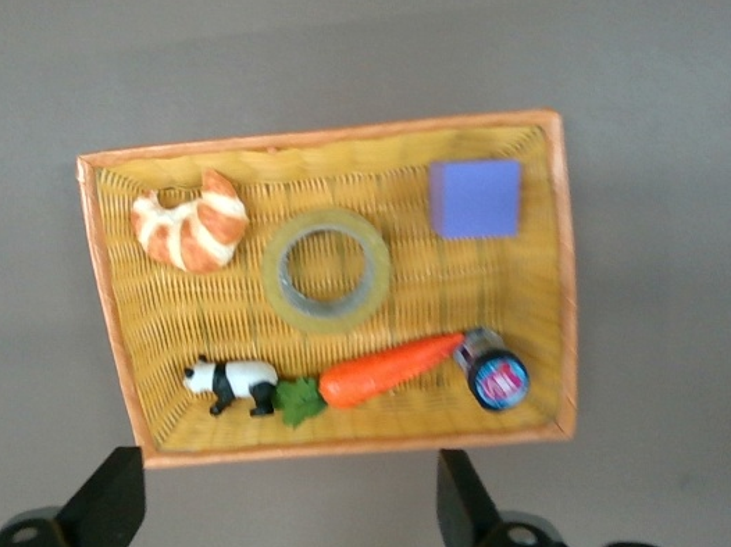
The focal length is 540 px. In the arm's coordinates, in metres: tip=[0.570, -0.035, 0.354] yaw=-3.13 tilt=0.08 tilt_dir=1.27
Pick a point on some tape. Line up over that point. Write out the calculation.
Tape: pixel (311, 315)
Where the gripper would land: (322, 284)
Offset right in the picture ≈ -0.008 m
Offset up in the picture ≈ -0.020 m
Picture right, in the arm's axes = (cos(yaw), sin(yaw)) = (cos(-3.13), sin(-3.13)) = (-1.000, -0.012)
Picture up, in the arm's axes = (-sin(yaw), cos(yaw)) = (0.012, -1.000)
Move = offset right × picture right + offset up × picture up = -0.008 × (-1.000, -0.012) + (-0.020) × (0.012, -1.000) = (0.008, 0.020) m
Goal = tip + move = (0.570, -0.035) + (0.008, 0.020) = (0.578, -0.015) m
Length of the move = √(0.008² + 0.020²) = 0.022 m
Lined up before the move (within 0.02 m)? 0.022 ≥ 0.02, so no
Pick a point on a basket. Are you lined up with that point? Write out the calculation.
Basket: pixel (512, 285)
Where the gripper would land: (322, 284)
Offset right in the picture ≈ 0.177 m
Offset up in the picture ≈ -0.001 m
Picture right, in the arm's axes = (cos(yaw), sin(yaw)) = (cos(-3.13), sin(-3.13)) = (-1.000, -0.012)
Picture up, in the arm's axes = (-sin(yaw), cos(yaw)) = (0.012, -1.000)
Move = offset right × picture right + offset up × picture up = 0.177 × (-1.000, -0.012) + (-0.001) × (0.012, -1.000) = (-0.177, -0.001) m
Goal = tip + move = (0.570, -0.035) + (-0.177, -0.001) = (0.393, -0.036) m
Length of the move = √((-0.177)² + (-0.001)²) = 0.177 m
Lined up (within 0.02 m)? 0.177 ≥ 0.02, so no
